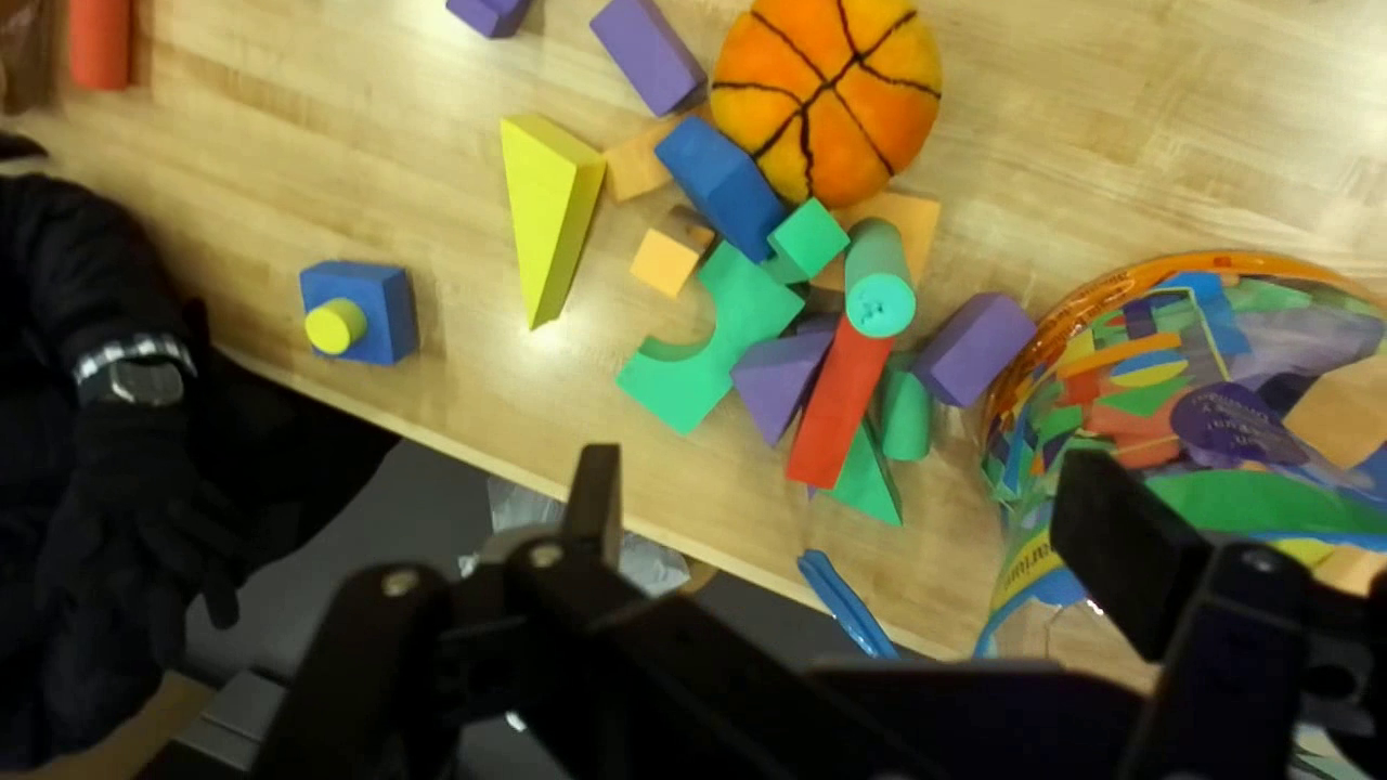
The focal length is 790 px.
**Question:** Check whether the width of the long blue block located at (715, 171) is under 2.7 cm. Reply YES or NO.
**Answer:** NO

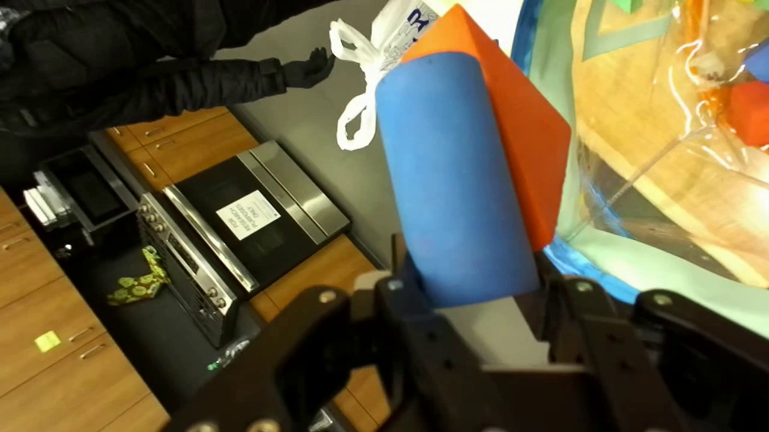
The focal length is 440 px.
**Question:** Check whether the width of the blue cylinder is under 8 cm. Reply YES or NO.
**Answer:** YES

